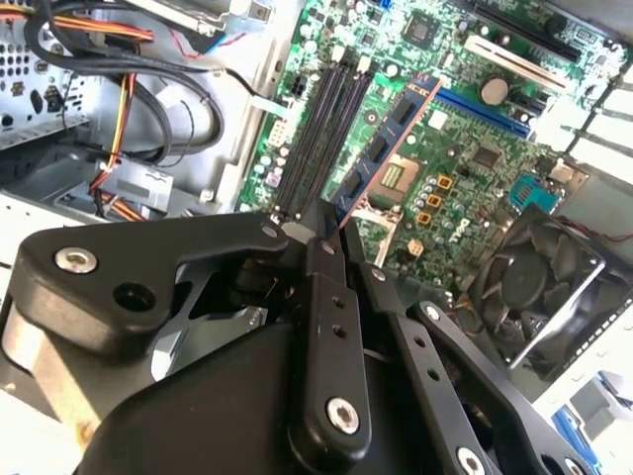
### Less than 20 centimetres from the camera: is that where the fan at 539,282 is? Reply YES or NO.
NO

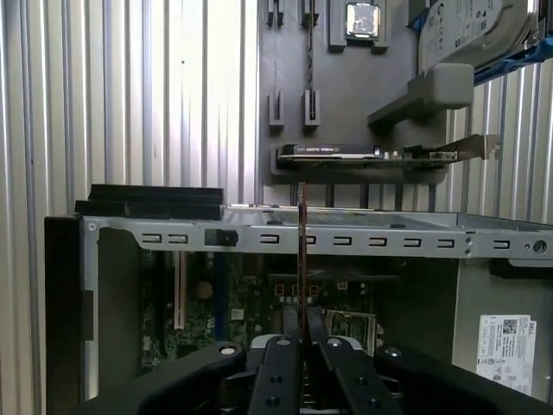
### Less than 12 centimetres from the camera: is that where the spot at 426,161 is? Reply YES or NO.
NO

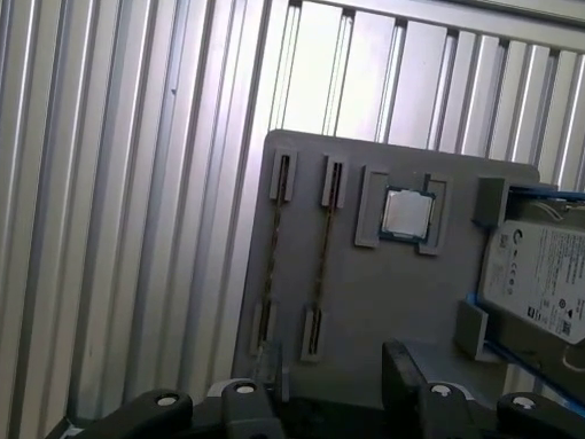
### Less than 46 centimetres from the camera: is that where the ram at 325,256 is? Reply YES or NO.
YES

